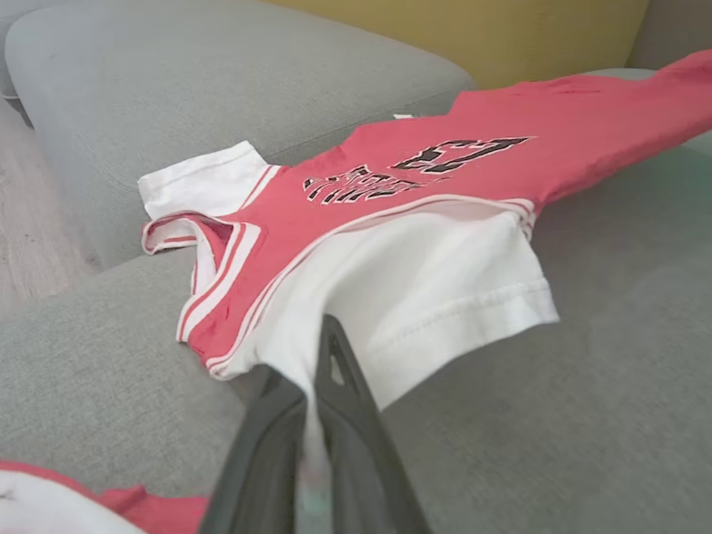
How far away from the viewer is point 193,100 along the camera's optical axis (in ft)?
1.76

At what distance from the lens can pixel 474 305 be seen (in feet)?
0.45

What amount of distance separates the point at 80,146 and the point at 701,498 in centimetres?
64.2

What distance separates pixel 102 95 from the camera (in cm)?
58.2

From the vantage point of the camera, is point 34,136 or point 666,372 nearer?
point 666,372

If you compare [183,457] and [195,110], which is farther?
[195,110]

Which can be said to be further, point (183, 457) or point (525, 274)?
point (183, 457)

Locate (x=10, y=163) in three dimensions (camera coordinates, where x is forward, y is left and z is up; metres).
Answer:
(1.160, 0.974, 0.297)

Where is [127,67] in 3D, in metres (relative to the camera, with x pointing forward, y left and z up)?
(0.630, 0.334, 0.293)

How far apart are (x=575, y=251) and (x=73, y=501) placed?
285 millimetres

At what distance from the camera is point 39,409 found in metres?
0.20

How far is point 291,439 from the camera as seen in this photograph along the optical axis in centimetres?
7.2

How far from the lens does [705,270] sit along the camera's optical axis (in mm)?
272

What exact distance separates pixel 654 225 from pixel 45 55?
0.95 m

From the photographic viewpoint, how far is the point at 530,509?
0.17m

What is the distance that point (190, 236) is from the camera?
319 millimetres

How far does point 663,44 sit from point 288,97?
26.42 inches
